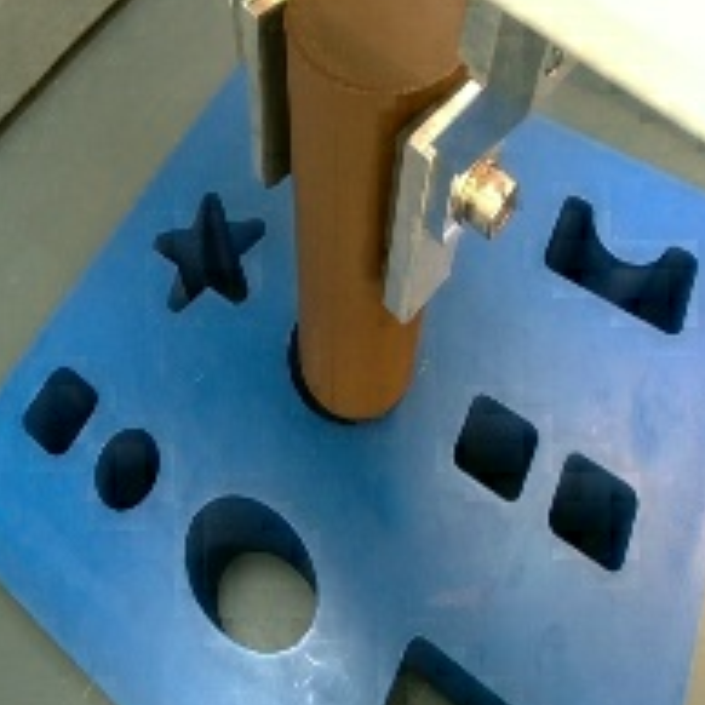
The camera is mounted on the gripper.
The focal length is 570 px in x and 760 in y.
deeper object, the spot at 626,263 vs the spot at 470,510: The spot at 626,263
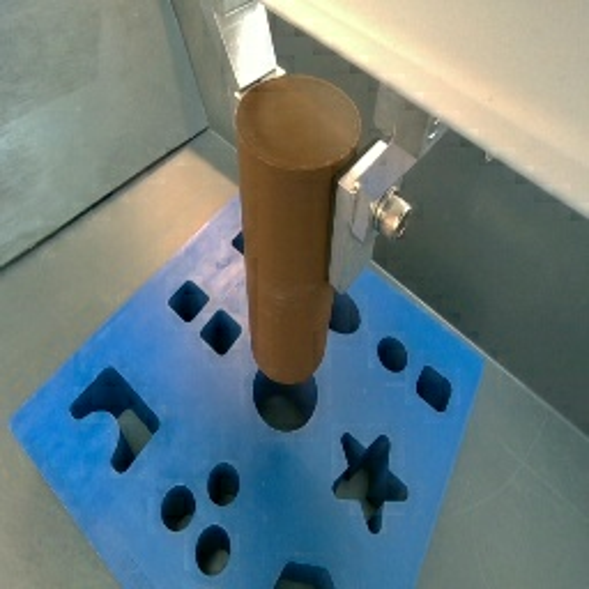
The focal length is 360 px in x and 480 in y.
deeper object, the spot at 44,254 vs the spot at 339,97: The spot at 44,254
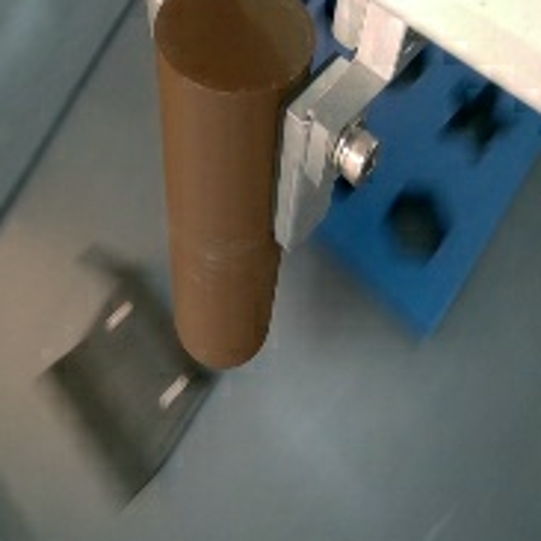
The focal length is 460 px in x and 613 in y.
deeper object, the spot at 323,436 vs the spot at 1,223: The spot at 1,223
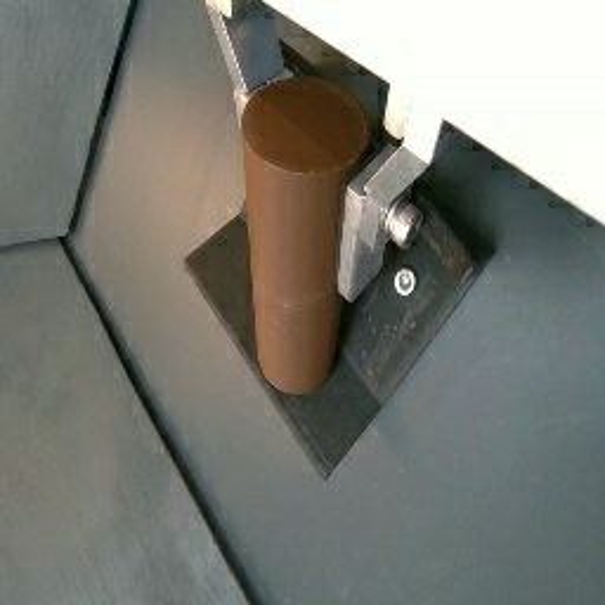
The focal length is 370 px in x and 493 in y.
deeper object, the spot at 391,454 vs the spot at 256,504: The spot at 256,504
